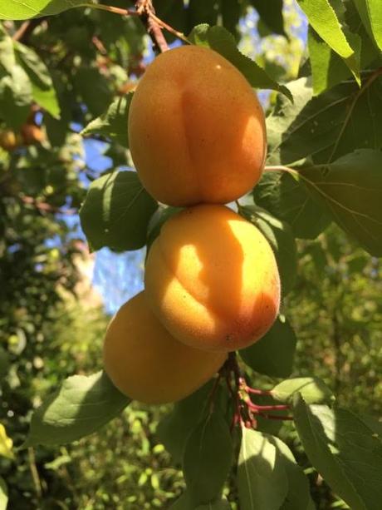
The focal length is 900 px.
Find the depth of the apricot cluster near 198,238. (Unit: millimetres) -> 292 mm
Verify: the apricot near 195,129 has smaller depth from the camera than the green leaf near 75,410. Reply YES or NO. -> YES
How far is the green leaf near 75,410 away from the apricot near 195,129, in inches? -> 5.4 in
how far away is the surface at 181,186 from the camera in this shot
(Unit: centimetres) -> 29.7 cm
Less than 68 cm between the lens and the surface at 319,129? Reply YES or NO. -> YES
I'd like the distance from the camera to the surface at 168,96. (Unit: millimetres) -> 290 mm
